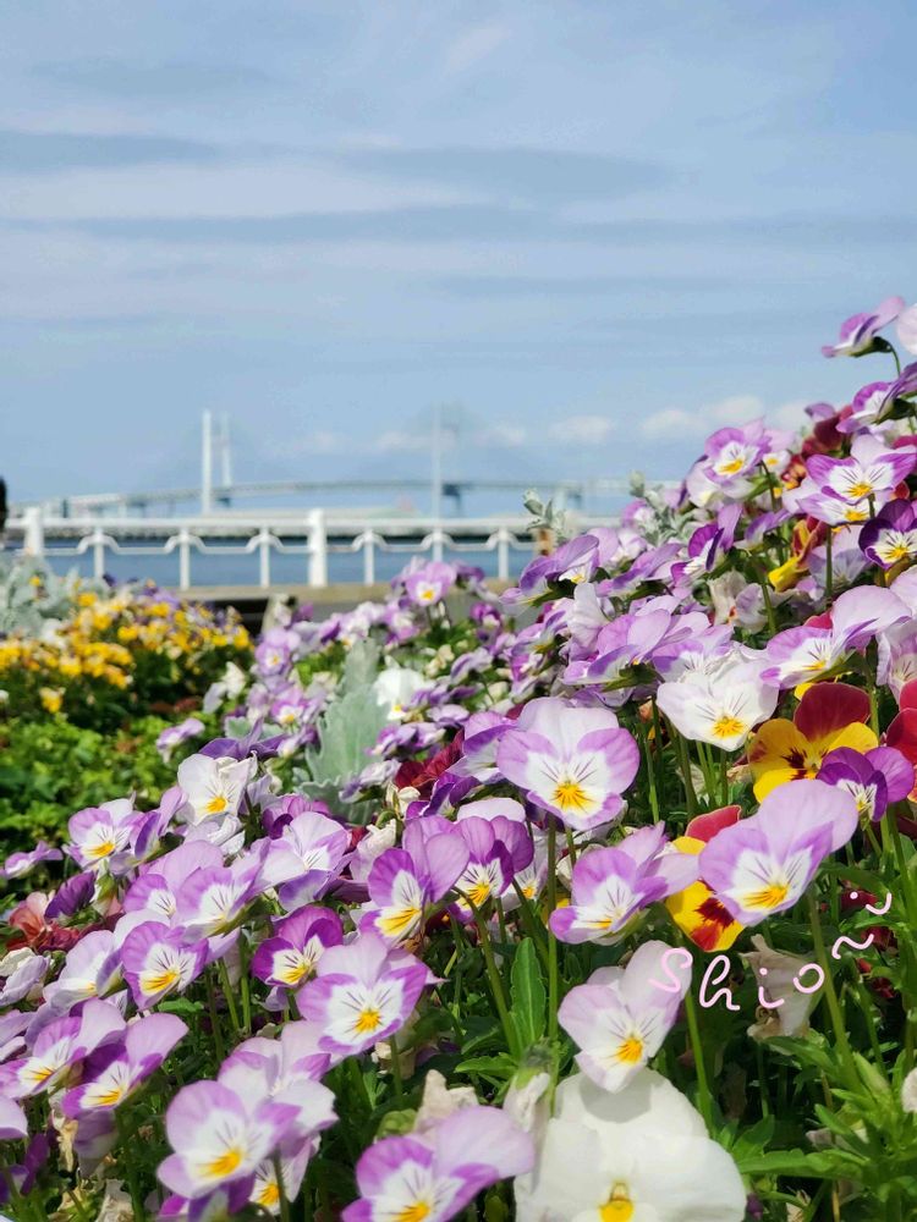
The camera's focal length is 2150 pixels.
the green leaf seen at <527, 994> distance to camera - 0.61 m
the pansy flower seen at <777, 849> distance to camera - 0.56 m
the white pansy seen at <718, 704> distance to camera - 0.65 m
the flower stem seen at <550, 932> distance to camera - 0.63 m
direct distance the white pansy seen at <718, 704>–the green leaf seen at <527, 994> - 0.11 m
